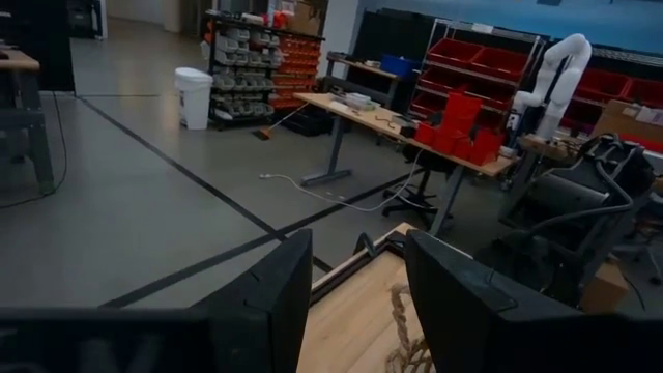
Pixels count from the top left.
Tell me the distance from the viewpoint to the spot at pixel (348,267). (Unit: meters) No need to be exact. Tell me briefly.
Approximately 0.8 metres.
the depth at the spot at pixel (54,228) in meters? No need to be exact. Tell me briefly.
Looks like 2.0 metres.
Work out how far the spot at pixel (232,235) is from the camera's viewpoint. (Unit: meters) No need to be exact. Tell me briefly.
About 2.3 metres from the camera.
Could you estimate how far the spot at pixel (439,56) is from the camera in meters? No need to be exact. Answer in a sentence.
It's roughly 4.6 metres from the lens.
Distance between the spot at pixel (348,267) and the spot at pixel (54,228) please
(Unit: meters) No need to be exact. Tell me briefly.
Roughly 2.1 metres in a straight line.
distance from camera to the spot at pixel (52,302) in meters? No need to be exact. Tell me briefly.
Approximately 1.5 metres.
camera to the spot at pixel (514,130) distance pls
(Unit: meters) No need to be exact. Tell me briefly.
Close to 2.3 metres.
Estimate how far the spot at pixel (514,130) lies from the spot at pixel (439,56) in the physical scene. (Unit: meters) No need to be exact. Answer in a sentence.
That's roughly 2.7 metres.
